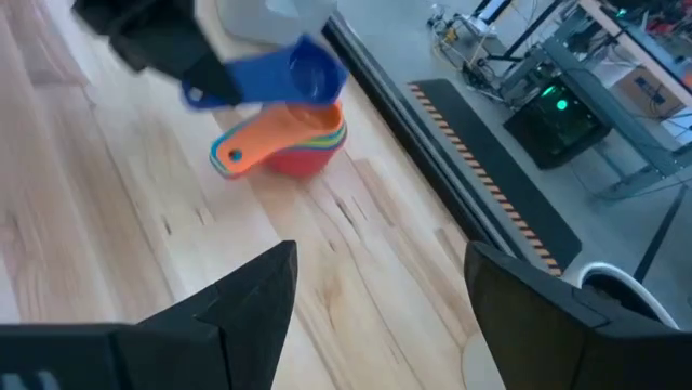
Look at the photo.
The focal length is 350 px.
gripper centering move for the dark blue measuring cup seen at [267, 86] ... Left 0.070 m; up 0.044 m
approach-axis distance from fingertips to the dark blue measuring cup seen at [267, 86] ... 0.161 m
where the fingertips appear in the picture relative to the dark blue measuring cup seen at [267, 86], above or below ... Below
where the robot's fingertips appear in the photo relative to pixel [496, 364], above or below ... Above
